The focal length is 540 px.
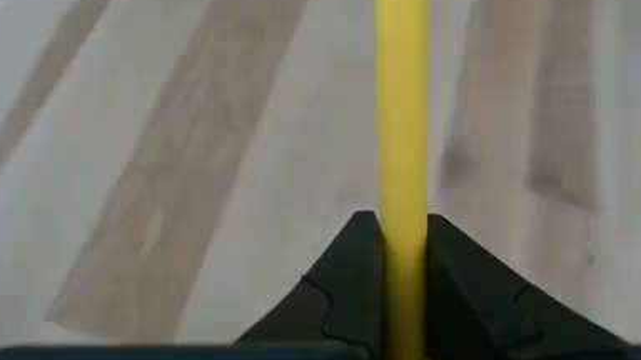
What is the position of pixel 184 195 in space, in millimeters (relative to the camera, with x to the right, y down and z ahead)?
(-57, 6, 233)

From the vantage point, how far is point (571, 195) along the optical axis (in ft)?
0.844

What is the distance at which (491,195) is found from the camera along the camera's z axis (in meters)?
0.252

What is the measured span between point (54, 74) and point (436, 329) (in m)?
0.226

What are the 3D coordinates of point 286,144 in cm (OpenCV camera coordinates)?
(-1.5, -1.7, 24.8)

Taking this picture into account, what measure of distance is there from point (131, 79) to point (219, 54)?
1.67 inches

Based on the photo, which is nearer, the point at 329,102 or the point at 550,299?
the point at 550,299

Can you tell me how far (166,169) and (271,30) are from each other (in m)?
0.090

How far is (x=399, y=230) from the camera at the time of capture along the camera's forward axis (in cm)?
9.0

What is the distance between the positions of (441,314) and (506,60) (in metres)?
0.238

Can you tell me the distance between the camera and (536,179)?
0.258m

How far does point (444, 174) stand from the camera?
0.830 feet

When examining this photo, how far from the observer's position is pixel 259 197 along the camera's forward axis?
237mm

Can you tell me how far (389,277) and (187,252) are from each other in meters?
0.149

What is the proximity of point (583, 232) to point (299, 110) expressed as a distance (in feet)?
0.478

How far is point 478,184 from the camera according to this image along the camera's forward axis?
0.831ft

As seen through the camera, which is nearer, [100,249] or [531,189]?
[100,249]

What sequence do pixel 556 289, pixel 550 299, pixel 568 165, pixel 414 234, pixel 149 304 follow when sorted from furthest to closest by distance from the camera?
pixel 568 165 > pixel 556 289 > pixel 149 304 > pixel 414 234 > pixel 550 299

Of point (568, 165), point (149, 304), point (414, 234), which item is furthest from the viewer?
point (568, 165)

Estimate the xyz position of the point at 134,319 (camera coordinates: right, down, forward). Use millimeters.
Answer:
(-70, 52, 211)

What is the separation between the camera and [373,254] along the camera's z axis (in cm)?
8.2

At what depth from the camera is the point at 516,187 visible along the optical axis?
25.5 cm

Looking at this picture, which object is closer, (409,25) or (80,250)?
(409,25)
